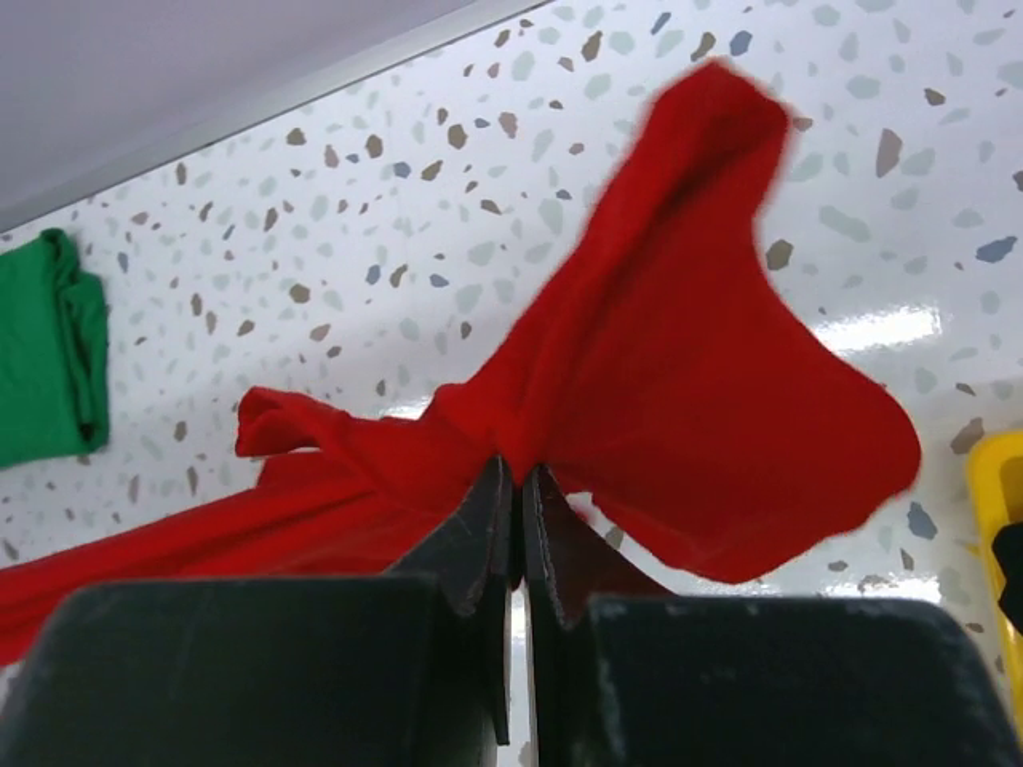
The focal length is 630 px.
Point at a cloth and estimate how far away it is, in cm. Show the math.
Location: (51, 302)
Endpoints: (54, 230), (54, 456)
Size in pixels = 456 - 230 = 226 px
Physical size: about 21.2 cm
Depth = focal length * physical size / size in pixels = 630 * 21.2 / 226 = 59.1 cm
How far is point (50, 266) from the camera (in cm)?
57.6
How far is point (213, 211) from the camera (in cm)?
54.0
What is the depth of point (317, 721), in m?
0.029
